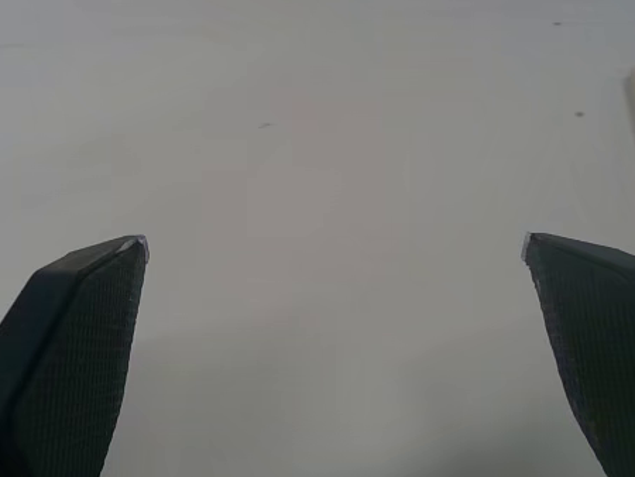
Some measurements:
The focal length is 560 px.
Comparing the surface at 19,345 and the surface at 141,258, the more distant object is the surface at 141,258.
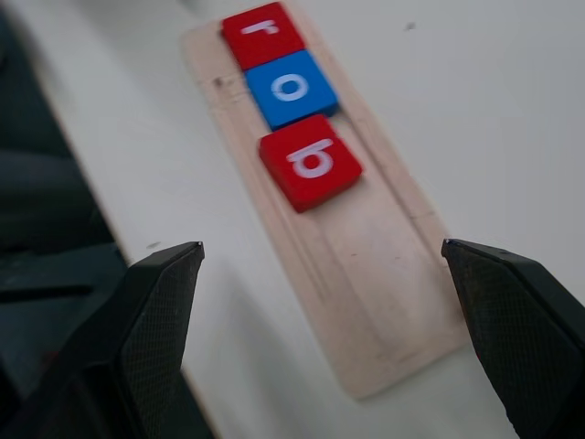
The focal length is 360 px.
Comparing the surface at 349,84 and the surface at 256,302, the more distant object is the surface at 349,84.
